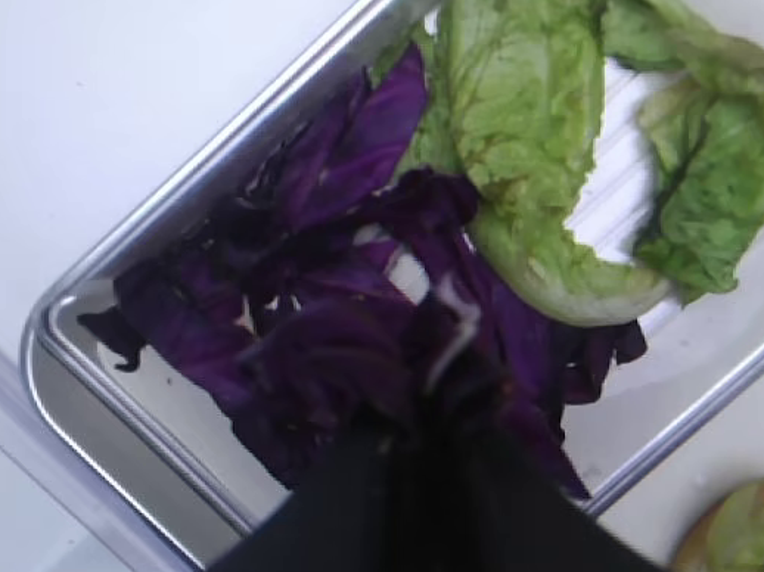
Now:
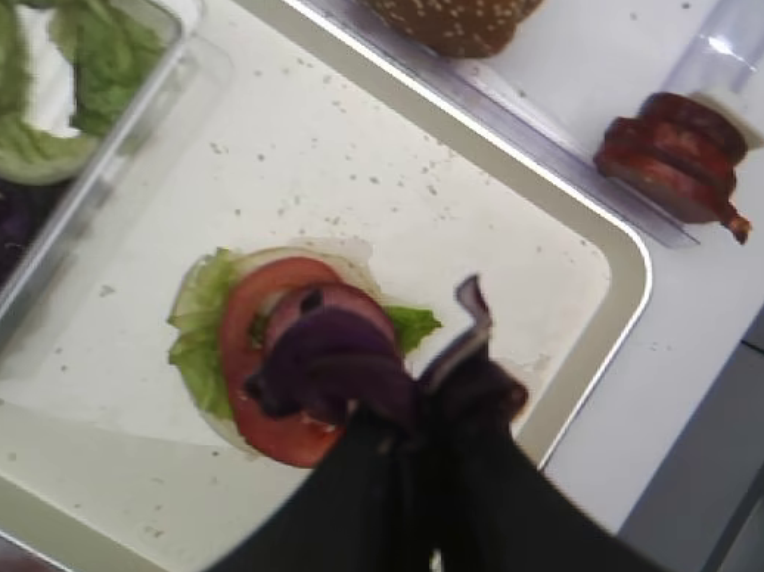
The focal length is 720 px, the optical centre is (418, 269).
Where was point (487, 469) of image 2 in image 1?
on the gripper
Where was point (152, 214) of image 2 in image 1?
[679, 386]
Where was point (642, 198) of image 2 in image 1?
out of view
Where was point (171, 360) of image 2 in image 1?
out of view
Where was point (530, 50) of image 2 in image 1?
out of view
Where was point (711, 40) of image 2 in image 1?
out of view
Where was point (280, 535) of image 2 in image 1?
on the gripper
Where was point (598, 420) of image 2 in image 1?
out of view
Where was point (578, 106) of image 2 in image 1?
out of view
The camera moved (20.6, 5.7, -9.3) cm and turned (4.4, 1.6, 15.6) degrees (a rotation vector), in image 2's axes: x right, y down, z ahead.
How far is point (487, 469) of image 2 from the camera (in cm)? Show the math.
Match in image 1: it moves with the camera, so can't triangulate
Depth by eye ≈ 8.8 cm
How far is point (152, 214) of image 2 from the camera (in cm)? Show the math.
Match in image 1: (679, 386)
Lens distortion: small
Corrected for the turn = (679, 386) rotated by (-4.4, -1.6, -15.6) degrees = (689, 369)
Shift in x = 689 − 152 = 537 px
Pixels from centre = 689 − 418 = 271 px
Depth = (focal length × move right − pixels from centre × move ahead) ÷ shift = (720 × 20.6 − 271 × (-9.3)) ÷ 537 = (14832 − (-2520.3)) ÷ 537 = 17352.3 ÷ 537 = 32.3 cm
